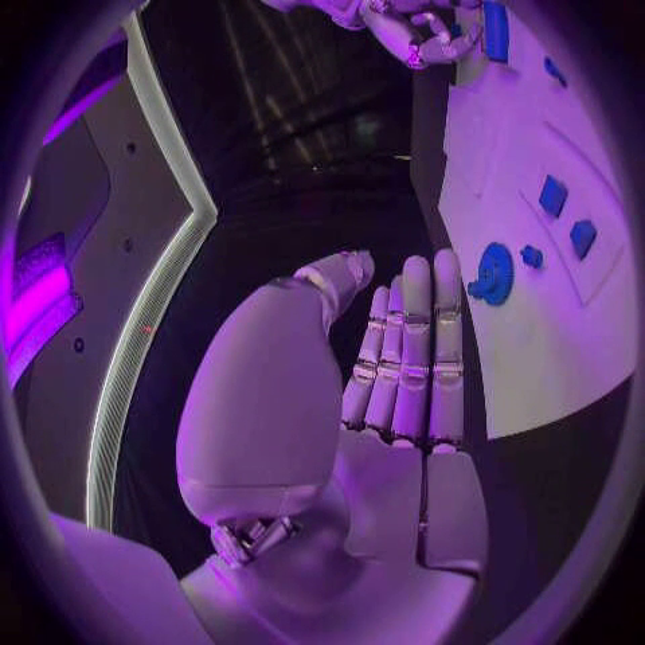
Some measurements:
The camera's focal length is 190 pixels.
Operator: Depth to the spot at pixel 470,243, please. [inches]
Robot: 8.5 inches
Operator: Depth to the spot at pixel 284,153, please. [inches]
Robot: 47.5 inches
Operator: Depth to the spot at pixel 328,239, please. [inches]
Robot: 41.4 inches
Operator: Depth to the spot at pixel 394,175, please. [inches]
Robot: 41.9 inches
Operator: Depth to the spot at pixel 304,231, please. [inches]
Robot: 44.8 inches
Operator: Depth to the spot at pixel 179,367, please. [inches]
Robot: 40.0 inches
